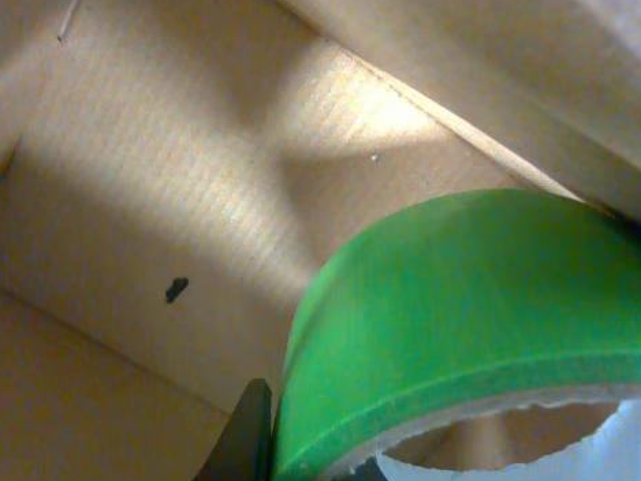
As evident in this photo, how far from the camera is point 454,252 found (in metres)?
0.076

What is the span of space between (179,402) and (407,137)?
0.123m

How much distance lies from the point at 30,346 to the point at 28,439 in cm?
3.3

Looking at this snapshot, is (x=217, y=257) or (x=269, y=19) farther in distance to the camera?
(x=217, y=257)

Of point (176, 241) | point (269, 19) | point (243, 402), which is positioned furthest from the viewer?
point (176, 241)

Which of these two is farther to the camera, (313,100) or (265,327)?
(265,327)

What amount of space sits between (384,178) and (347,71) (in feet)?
0.112

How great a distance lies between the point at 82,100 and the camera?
13.0 cm

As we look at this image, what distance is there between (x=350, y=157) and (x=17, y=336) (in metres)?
0.122

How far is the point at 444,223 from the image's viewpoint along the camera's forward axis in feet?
0.274

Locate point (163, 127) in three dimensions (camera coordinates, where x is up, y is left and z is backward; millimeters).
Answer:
(35, 49, -134)

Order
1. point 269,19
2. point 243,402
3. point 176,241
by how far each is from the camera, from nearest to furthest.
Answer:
point 243,402, point 269,19, point 176,241

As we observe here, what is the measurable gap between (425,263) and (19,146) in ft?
0.435

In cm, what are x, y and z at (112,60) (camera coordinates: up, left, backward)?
(5.3, 6.1, -12.7)

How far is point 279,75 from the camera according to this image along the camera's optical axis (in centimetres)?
12.9

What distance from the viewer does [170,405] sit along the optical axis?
0.158 m

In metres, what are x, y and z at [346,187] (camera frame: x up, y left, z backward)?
(0.017, -0.008, -0.142)

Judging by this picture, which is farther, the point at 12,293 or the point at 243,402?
the point at 12,293

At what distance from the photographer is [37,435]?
120 millimetres

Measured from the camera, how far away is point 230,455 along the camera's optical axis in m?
0.062

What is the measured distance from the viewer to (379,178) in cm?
14.1

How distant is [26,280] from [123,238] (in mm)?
41

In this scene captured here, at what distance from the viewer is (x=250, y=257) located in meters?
0.150
